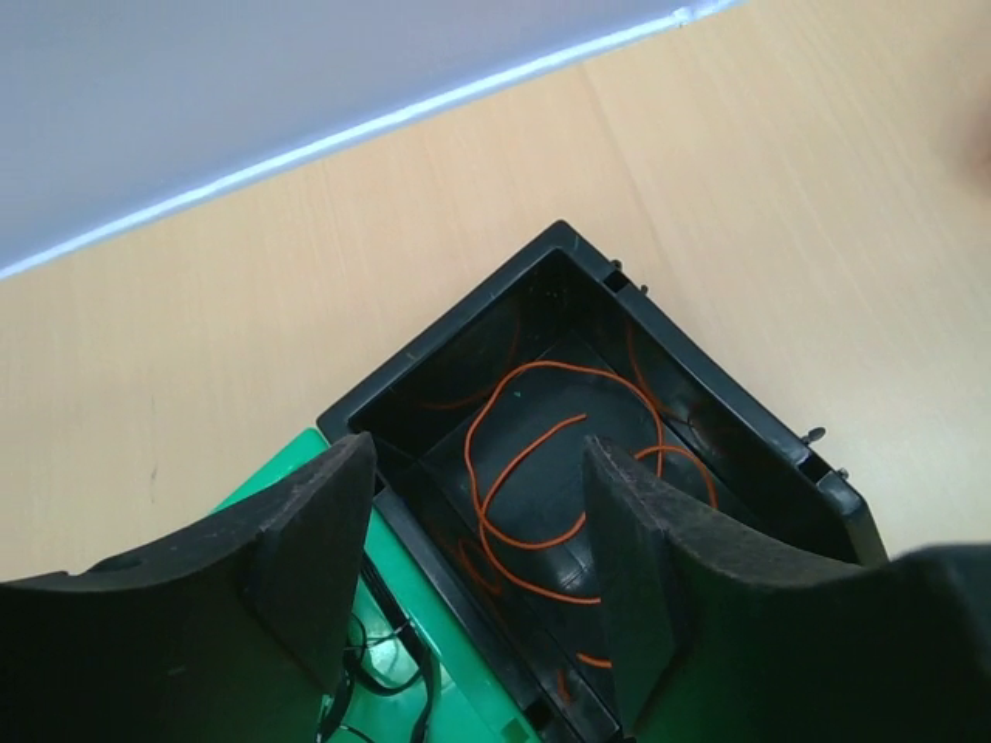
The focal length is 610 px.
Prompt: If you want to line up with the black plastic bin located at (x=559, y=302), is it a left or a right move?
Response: It's right for the black plastic bin located at (x=559, y=302).

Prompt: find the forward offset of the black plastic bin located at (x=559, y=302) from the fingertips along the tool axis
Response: Approximately 110mm.

